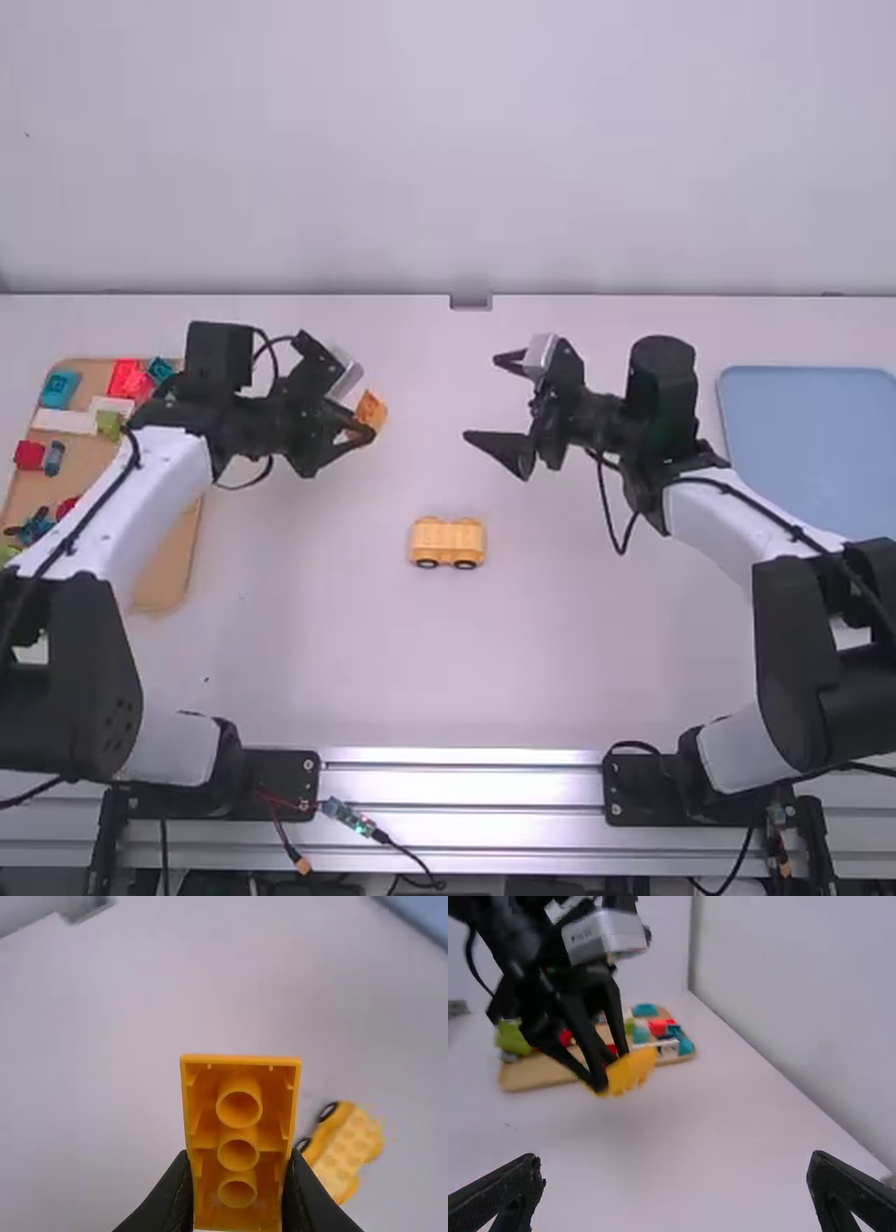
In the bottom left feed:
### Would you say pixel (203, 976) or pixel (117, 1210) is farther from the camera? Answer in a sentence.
It's pixel (203, 976).

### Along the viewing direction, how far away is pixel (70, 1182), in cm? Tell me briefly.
Approximately 22.5 centimetres.

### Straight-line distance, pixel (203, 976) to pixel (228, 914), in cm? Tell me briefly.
About 11.5 centimetres, straight-line.

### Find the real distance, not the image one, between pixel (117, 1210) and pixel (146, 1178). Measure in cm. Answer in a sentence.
That's roughly 3.2 centimetres.

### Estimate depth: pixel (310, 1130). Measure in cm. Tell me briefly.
Maybe 28.0 centimetres.

